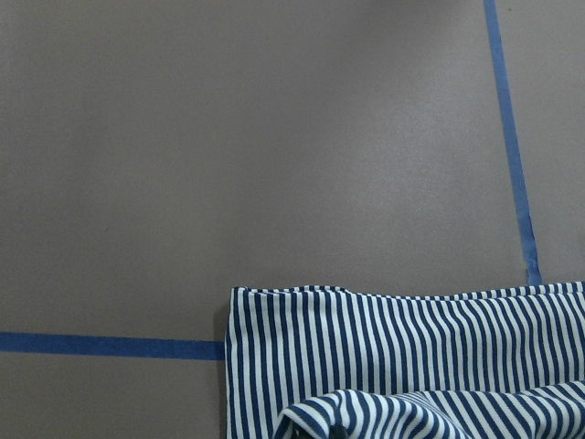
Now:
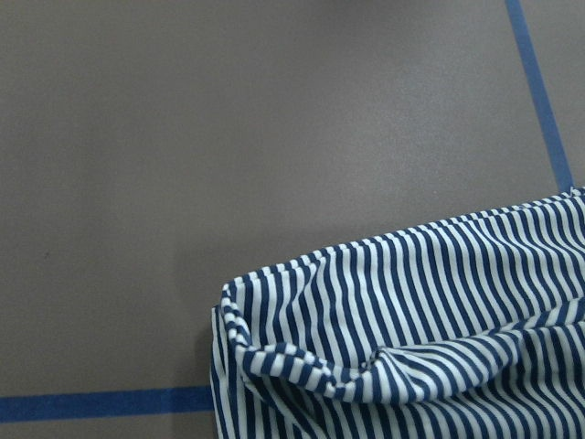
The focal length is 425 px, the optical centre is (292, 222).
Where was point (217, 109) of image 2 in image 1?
[248, 126]
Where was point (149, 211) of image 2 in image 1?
[189, 203]
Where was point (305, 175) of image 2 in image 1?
[314, 186]
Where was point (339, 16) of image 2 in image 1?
[354, 59]
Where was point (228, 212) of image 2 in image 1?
[250, 210]
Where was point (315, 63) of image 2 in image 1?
[331, 96]
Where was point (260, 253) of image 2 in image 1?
[273, 244]
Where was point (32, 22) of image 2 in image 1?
[105, 41]
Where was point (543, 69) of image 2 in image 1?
[517, 117]
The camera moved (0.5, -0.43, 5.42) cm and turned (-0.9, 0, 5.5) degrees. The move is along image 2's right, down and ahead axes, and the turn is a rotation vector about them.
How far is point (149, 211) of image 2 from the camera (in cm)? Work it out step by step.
Match in image 1: (189, 203)
Lens distortion: small
With the camera's turn undone = (189, 203) rotated by (0.9, 0, -5.5) degrees = (187, 206)
Disparity in x = 187 - 149 = 38 px
Pixels from centre = 187 - 292 = -105 px
Depth = (focal length × move right - pixels from centre × move ahead) / disparity = (425 × 0.5 - (-105) × 5.42) / 38 = (212.5 - (-569.1)) / 38 = 781.6 / 38 = 20.6 cm
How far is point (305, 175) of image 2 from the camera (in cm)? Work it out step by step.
Match in image 1: (314, 186)
Lens distortion: small
With the camera's turn undone = (314, 186) rotated by (0.9, 0, -5.5) degrees = (310, 177)
Disparity in x = 310 - 305 = 5 px, too small to triangulate
Depth by eye ≈ 21.9 cm
